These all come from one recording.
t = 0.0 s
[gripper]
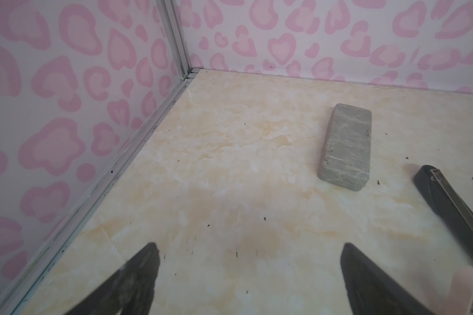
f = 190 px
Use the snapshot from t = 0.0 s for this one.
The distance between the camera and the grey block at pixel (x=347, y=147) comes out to 12 in.
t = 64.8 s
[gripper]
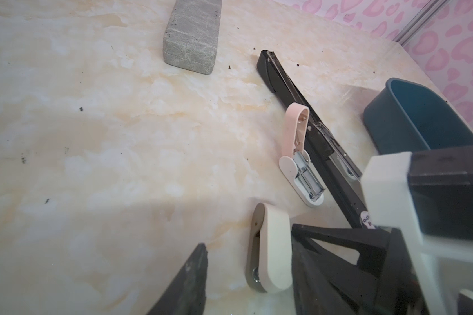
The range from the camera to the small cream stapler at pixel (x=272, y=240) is 6 in.
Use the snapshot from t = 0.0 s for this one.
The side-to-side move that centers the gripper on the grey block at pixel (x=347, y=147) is 6 in right.
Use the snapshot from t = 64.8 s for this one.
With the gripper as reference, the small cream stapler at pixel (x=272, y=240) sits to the right.
